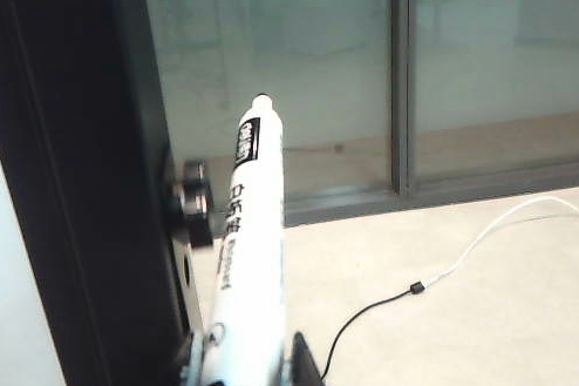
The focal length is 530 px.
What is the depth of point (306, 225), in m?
1.809
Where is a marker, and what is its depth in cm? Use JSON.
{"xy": [244, 338], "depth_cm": 9.4}
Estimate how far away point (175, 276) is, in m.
0.132
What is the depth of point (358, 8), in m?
1.486
